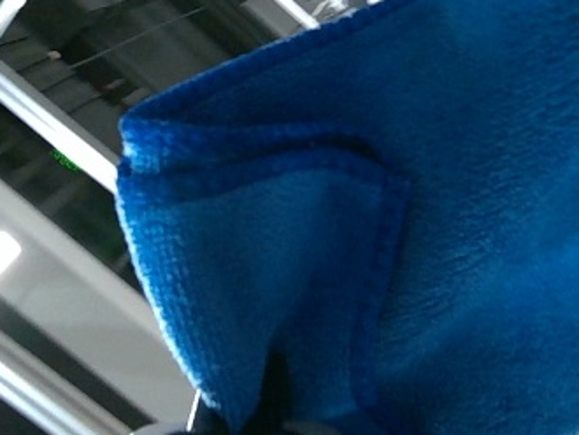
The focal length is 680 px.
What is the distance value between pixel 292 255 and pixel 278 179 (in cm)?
1.7

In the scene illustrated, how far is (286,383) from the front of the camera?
0.477 feet

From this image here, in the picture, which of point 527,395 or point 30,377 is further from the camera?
point 30,377

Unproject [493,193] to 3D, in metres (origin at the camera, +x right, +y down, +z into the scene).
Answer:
(0.046, -0.006, 0.152)

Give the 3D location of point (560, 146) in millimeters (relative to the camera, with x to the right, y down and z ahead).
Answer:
(61, -16, 151)

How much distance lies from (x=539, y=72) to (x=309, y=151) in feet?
0.17

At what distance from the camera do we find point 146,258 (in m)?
0.13

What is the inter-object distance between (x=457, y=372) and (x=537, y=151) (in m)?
0.05

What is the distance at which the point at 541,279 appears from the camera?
0.16 metres

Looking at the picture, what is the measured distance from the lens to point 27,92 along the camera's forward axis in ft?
3.85

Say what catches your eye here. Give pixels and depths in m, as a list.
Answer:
- towel (514, 193): 0.153 m

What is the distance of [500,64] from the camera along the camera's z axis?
0.466ft

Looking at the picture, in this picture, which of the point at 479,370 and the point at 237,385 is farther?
the point at 479,370

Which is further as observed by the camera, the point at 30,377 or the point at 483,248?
the point at 30,377

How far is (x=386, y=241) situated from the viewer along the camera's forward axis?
0.15 meters

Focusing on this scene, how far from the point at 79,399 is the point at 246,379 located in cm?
74.2

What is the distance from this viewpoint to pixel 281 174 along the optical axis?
13.5 cm

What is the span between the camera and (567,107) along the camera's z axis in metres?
0.15
